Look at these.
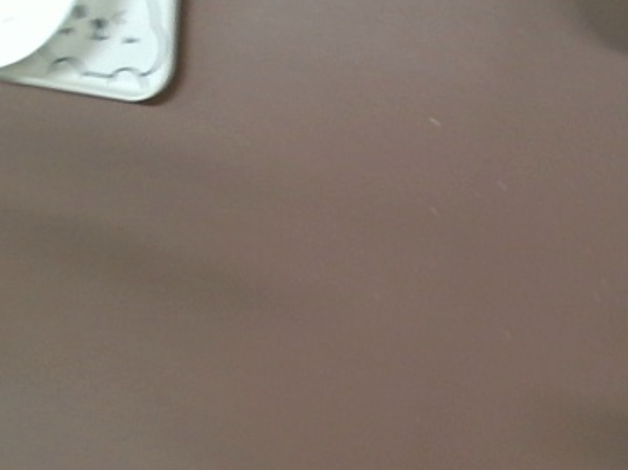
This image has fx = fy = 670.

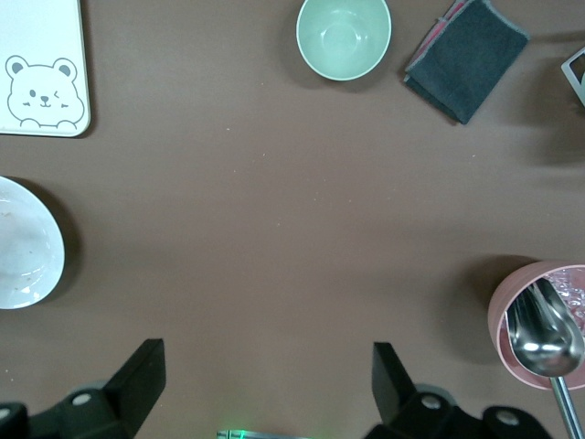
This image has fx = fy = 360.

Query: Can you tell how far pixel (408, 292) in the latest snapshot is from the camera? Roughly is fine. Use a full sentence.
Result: As far as I can tell, pixel (408, 292) in the latest snapshot is 59 cm from the camera.
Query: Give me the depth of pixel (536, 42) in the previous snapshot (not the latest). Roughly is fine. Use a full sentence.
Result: Looking through the camera, pixel (536, 42) in the previous snapshot (not the latest) is about 44 cm away.
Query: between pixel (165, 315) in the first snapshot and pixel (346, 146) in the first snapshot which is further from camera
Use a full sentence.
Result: Of pixel (165, 315) in the first snapshot and pixel (346, 146) in the first snapshot, the camera is farther from pixel (165, 315) in the first snapshot.
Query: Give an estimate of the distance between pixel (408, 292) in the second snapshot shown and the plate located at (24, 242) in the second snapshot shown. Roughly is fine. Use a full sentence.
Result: The actual distance between pixel (408, 292) in the second snapshot shown and the plate located at (24, 242) in the second snapshot shown is close to 64 cm.
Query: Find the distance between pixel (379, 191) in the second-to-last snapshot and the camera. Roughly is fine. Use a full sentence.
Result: Measured from the camera, pixel (379, 191) in the second-to-last snapshot is 50 cm away.
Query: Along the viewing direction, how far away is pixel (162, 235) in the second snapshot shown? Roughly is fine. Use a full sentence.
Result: Pixel (162, 235) in the second snapshot shown has a depth from the camera of 57 cm.
